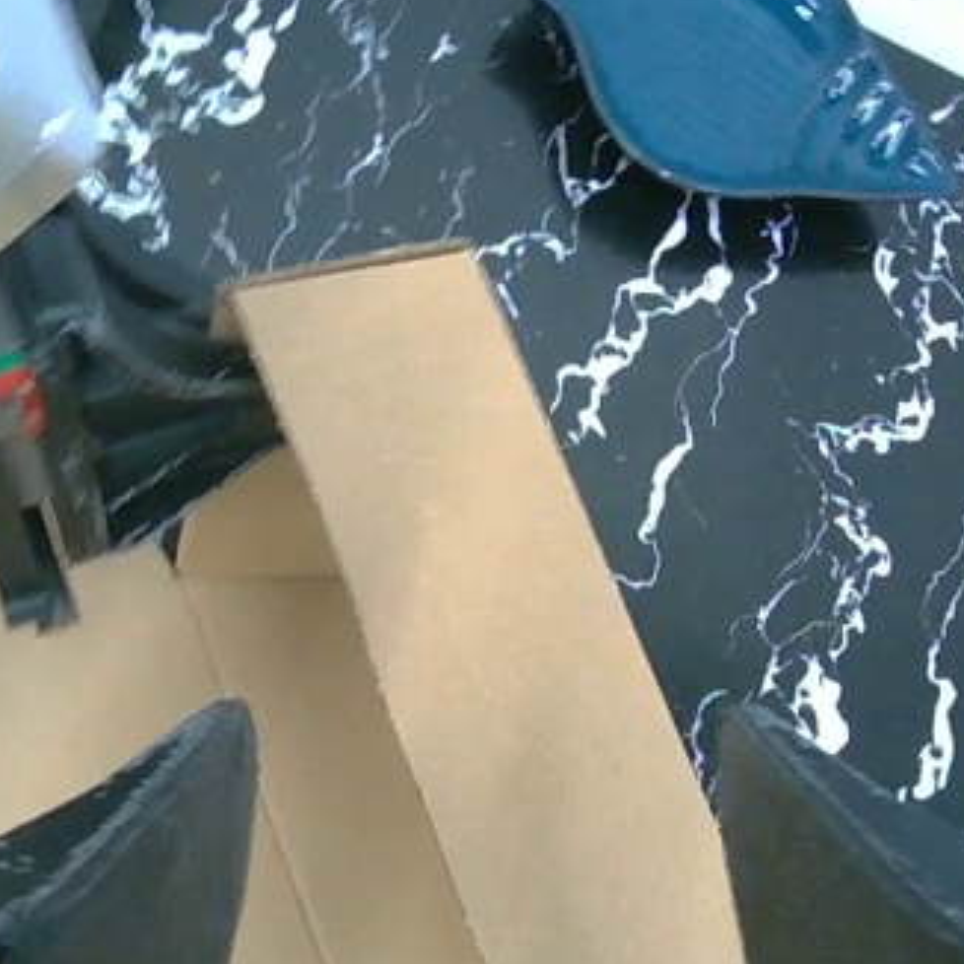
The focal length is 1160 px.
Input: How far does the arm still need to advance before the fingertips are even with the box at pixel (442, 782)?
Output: 0.037 metres
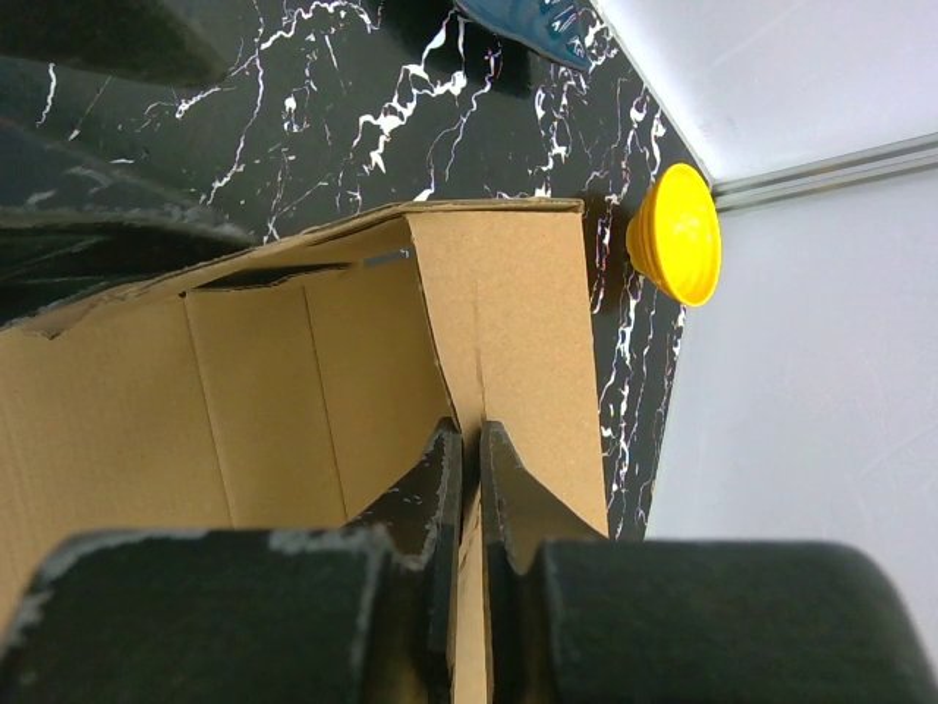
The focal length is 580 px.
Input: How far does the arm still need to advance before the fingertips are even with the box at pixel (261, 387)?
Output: 0.090 metres
